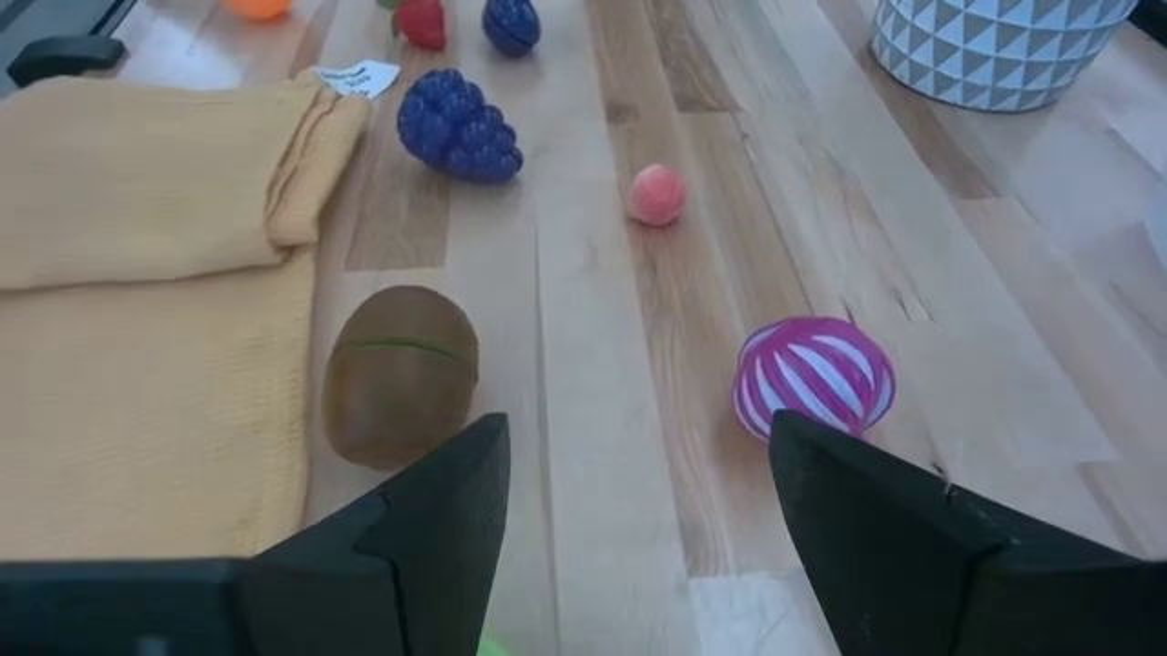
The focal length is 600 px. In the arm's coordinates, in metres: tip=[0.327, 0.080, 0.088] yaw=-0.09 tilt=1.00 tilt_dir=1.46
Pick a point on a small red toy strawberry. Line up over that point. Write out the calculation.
Small red toy strawberry: pixel (420, 30)
Spot straight below the gripper: (605, 582)
Error right in the image ~ -0.113 m
Error up in the image ~ 0.330 m
Image right, in the arm's axes = (cos(yaw), sin(yaw)) = (cos(-0.09), sin(-0.09)) = (0.996, -0.090)
Image up, in the arm's axes = (-sin(yaw), cos(yaw)) = (0.090, 0.996)
Move = error right * image right + error up * image up = -0.113 * (0.996, -0.090) + 0.330 * (0.090, 0.996) = (-0.083, 0.339) m
Goal = tip + move = (0.327, 0.080) + (-0.083, 0.339) = (0.244, 0.419) m
Length of the move = sqrt((-0.083)**2 + 0.339**2) = 0.349 m
Lined up before moving (within 0.02 m)? 0.349 >= 0.02, so no
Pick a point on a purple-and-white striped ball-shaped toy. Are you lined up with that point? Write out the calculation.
Purple-and-white striped ball-shaped toy: pixel (815, 372)
Spot straight below the gripper: (605, 582)
Error right in the image ~ 0.065 m
Error up in the image ~ 0.053 m
Image right, in the arm's axes = (cos(yaw), sin(yaw)) = (cos(-0.09), sin(-0.09)) = (0.996, -0.090)
Image up, in the arm's axes = (-sin(yaw), cos(yaw)) = (0.090, 0.996)
Move = error right * image right + error up * image up = 0.065 * (0.996, -0.090) + 0.053 * (0.090, 0.996) = (0.070, 0.047) m
Goal = tip + move = (0.327, 0.080) + (0.070, 0.047) = (0.397, 0.127) m
Length of the move = sqrt(0.070**2 + 0.047**2) = 0.084 m
Lined up (within 0.02 m)? 0.084 >= 0.02, so no
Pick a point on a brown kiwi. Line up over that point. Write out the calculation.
Brown kiwi: pixel (403, 361)
Spot straight below the gripper: (605, 582)
Error right in the image ~ -0.067 m
Error up in the image ~ 0.056 m
Image right, in the arm's axes = (cos(yaw), sin(yaw)) = (cos(-0.09), sin(-0.09)) = (0.996, -0.090)
Image up, in the arm's axes = (-sin(yaw), cos(yaw)) = (0.090, 0.996)
Move = error right * image right + error up * image up = -0.067 * (0.996, -0.090) + 0.056 * (0.090, 0.996) = (-0.062, 0.062) m
Goal = tip + move = (0.327, 0.080) + (-0.062, 0.062) = (0.265, 0.142) m
Length of the move = sqrt((-0.062)**2 + 0.062**2) = 0.088 m
Lined up before moving (within 0.02 m)? 0.088 >= 0.02, so no
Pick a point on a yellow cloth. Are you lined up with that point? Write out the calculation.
Yellow cloth: pixel (168, 183)
Spot straight below the gripper: (605, 582)
Error right in the image ~ -0.202 m
Error up in the image ~ 0.169 m
Image right, in the arm's axes = (cos(yaw), sin(yaw)) = (cos(-0.09), sin(-0.09)) = (0.996, -0.090)
Image up, in the arm's axes = (-sin(yaw), cos(yaw)) = (0.090, 0.996)
Move = error right * image right + error up * image up = -0.202 * (0.996, -0.090) + 0.169 * (0.090, 0.996) = (-0.186, 0.187) m
Goal = tip + move = (0.327, 0.080) + (-0.186, 0.187) = (0.141, 0.267) m
Length of the move = sqrt((-0.186)**2 + 0.187**2) = 0.264 m
Lined up (within 0.02 m)? 0.264 >= 0.02, so no
